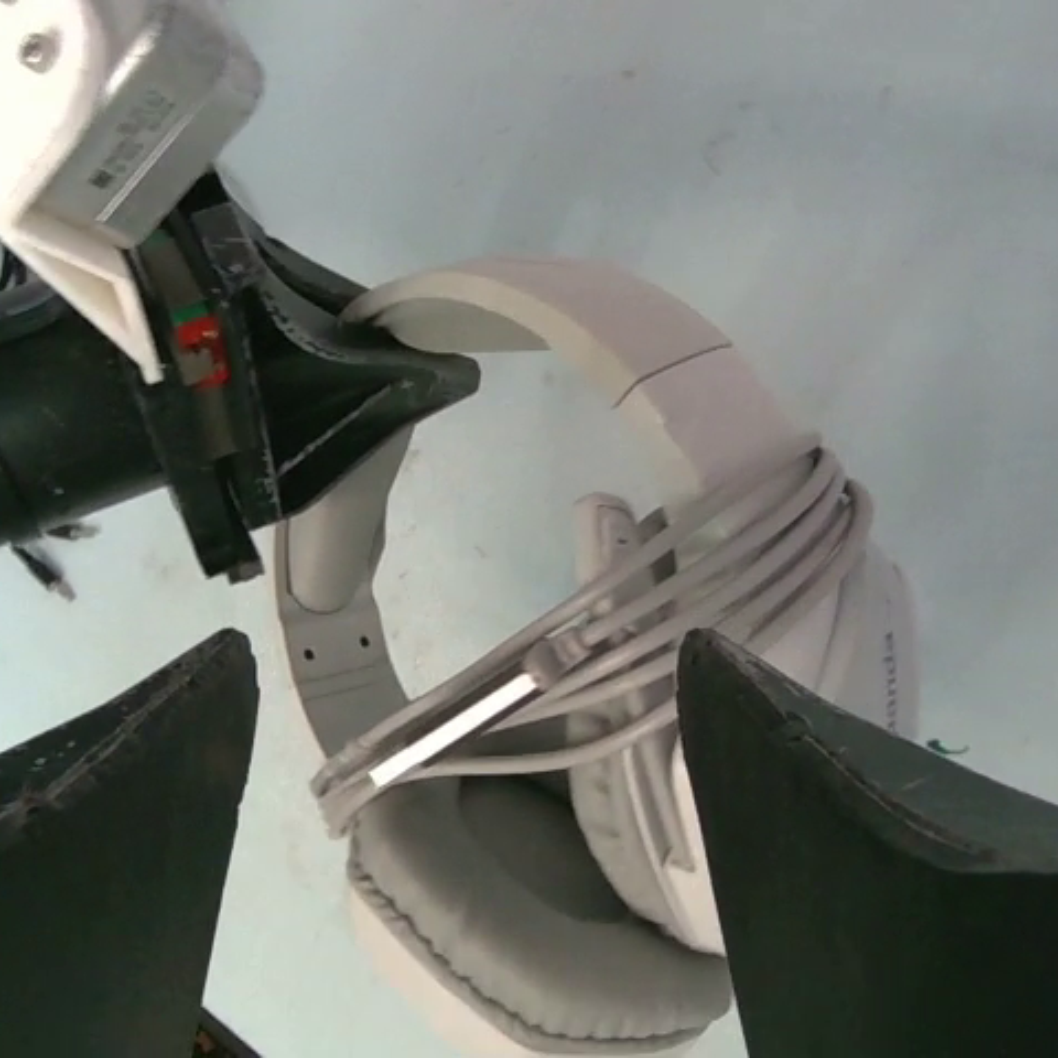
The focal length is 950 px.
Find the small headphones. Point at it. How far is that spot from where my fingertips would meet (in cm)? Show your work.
Where the fingertips would meet: pixel (464, 644), depth ≈ 14.9 cm
Small headphones: pixel (587, 880), depth ≈ 23.2 cm
Forward = object depth - fingertip depth = 23.2 - 14.9 = 8.3 cm
Right of the fingertips ≈ 3.0 cm
Down from the fingertips ≈ 6.8 cm
Distance = √(forward² + right² + down²) = √(8.3² + 3.0² + 6.8²) = 11.1 cm
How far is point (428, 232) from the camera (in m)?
0.431
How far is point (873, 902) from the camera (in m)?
0.076
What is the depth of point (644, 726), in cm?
19.6
